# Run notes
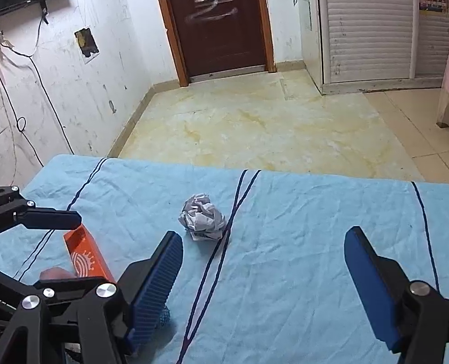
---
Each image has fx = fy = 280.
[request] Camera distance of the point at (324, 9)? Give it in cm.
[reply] Approx. 145 centimetres
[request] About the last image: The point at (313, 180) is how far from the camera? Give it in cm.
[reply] Approx. 25 centimetres
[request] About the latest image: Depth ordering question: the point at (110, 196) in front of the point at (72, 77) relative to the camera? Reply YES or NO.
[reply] YES
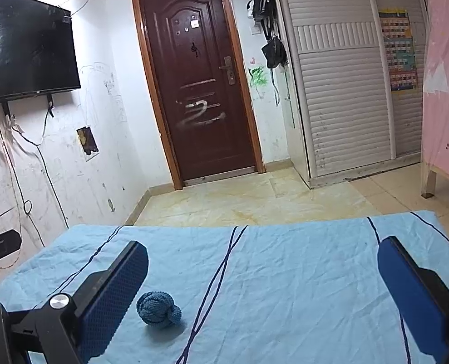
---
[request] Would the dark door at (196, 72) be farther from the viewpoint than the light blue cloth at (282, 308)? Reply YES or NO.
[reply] YES
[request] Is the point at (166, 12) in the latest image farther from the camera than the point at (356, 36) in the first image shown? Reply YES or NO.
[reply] YES
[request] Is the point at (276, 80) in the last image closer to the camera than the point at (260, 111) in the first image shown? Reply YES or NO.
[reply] NO
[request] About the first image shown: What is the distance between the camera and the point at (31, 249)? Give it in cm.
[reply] Approx. 26 centimetres
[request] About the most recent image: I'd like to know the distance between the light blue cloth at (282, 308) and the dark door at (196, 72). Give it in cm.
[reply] Approx. 247 centimetres
